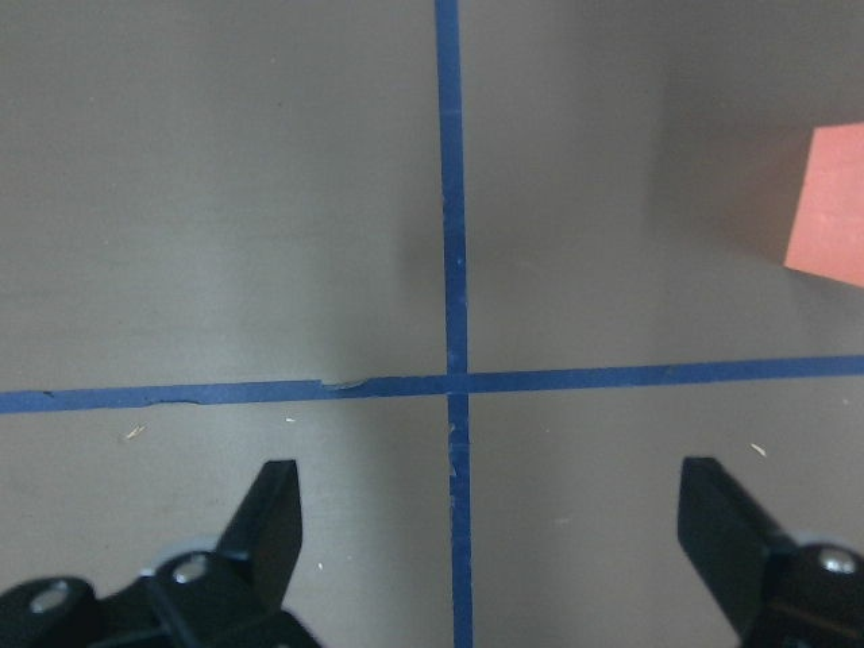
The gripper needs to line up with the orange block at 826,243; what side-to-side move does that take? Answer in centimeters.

Maybe 14.8 centimeters right.

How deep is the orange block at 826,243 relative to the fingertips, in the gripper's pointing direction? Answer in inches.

4.8 inches ahead.

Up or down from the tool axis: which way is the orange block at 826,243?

Move up.

